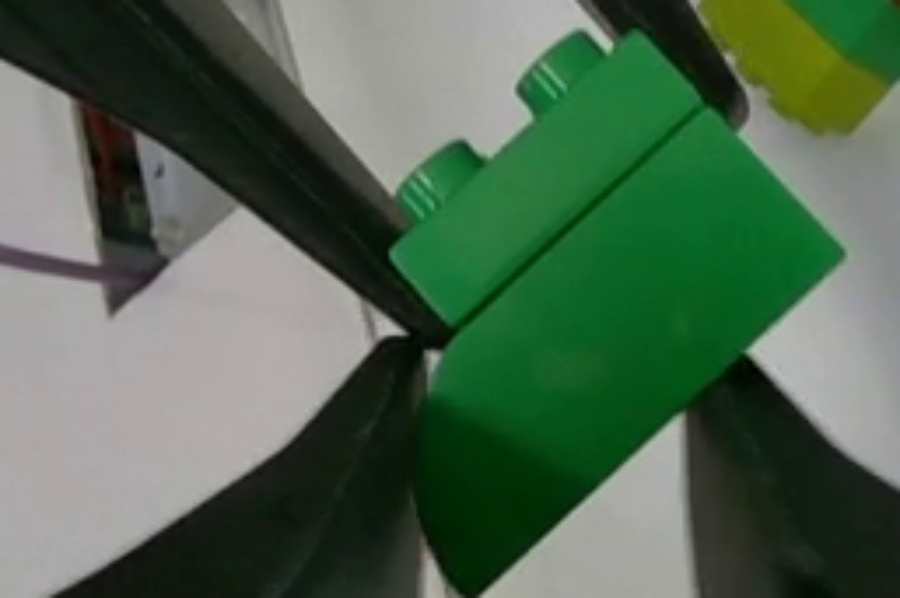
- From this photo, how wide is the large green lego brick at pixel (702, 250)? Round it.
- 2 centimetres.
- Figure out the length of the large green lego brick at pixel (702, 250). Round it.
- 4 centimetres.
